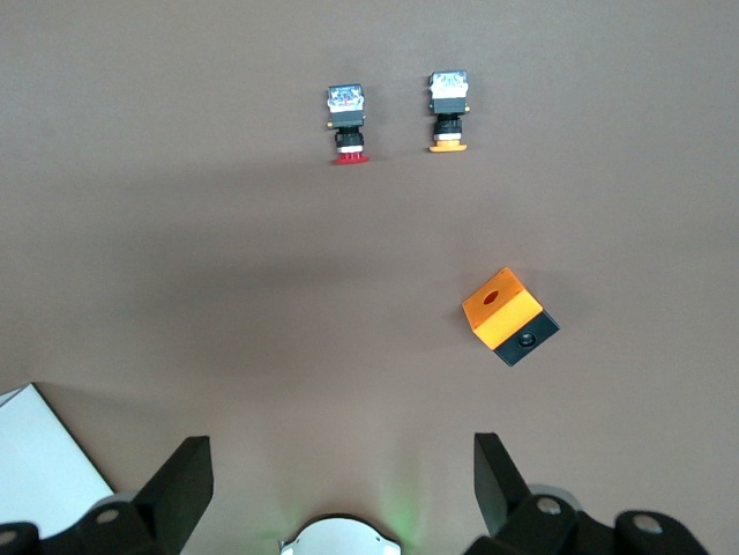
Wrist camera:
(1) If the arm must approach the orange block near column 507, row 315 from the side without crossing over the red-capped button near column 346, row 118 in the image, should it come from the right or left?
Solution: right
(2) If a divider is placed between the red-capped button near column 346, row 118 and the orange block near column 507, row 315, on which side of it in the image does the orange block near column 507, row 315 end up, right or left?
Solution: right
